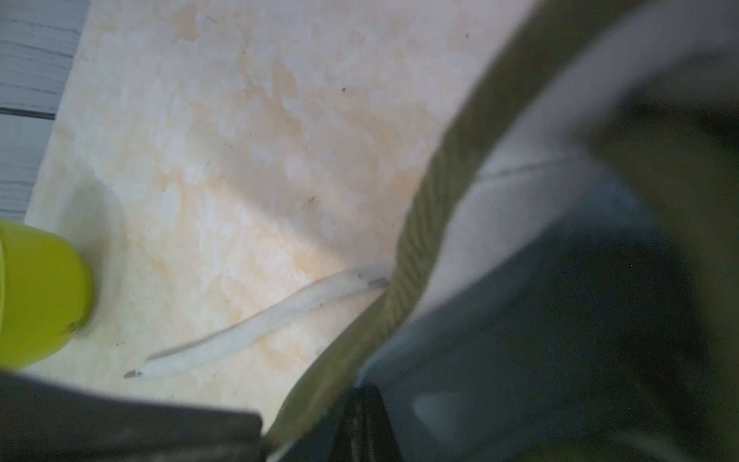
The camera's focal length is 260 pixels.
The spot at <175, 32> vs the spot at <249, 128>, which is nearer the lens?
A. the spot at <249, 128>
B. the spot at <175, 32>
A
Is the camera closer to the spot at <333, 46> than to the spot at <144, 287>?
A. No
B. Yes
B
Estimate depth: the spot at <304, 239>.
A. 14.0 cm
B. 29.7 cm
A
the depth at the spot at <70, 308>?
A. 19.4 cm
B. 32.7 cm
A
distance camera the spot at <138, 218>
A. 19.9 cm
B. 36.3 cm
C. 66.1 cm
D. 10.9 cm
A
